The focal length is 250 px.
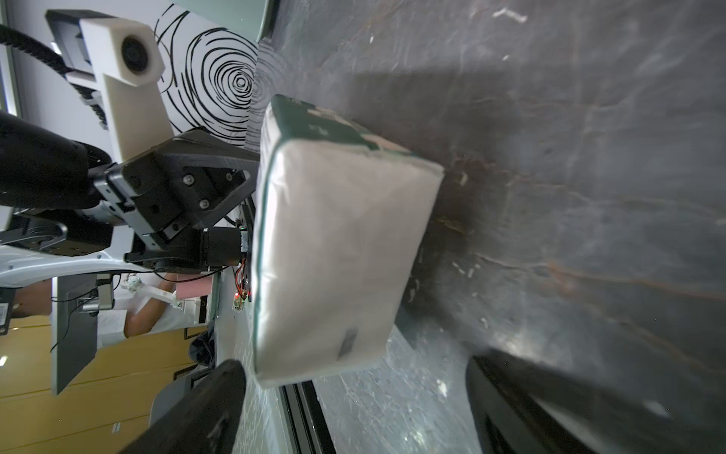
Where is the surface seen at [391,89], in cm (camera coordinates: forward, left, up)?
(15.2, -2.2, 7.7)

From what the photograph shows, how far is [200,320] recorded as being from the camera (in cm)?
128.6

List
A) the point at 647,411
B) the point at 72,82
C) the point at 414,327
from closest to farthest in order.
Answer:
the point at 647,411 → the point at 414,327 → the point at 72,82

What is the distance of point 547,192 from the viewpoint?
3.22 inches

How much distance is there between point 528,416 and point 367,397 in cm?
10.7

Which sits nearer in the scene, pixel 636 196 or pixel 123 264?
pixel 636 196

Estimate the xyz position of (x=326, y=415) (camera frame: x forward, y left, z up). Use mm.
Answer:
(192, 22, -133)

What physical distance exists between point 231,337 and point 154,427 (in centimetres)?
56.4

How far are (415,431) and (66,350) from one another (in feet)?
3.61

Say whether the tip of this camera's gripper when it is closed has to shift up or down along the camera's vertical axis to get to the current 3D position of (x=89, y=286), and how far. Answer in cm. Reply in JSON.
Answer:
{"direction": "down", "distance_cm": 11.8}

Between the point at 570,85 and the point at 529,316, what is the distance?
69mm

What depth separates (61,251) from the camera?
253 mm

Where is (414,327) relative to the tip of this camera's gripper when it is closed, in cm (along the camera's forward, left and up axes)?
(3.0, -2.9, 0.4)

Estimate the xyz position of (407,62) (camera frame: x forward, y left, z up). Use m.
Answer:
(0.142, -0.029, 0.086)

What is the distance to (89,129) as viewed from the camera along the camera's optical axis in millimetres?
524

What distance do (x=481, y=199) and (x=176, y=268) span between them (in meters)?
0.42

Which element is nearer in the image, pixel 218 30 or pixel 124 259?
pixel 124 259

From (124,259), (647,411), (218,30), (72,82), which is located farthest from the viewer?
(218,30)

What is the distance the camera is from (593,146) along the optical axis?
7.3 centimetres

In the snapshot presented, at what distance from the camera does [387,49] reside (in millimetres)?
158

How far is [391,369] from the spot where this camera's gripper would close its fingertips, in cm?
5.0

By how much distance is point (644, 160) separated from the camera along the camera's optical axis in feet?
0.21

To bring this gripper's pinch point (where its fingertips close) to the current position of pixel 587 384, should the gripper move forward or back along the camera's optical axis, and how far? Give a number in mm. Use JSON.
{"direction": "back", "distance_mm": 24}

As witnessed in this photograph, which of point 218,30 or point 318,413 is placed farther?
point 218,30

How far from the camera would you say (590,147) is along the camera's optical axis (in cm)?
7.4

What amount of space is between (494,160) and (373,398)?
5.29 inches

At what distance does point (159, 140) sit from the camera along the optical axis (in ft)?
0.68
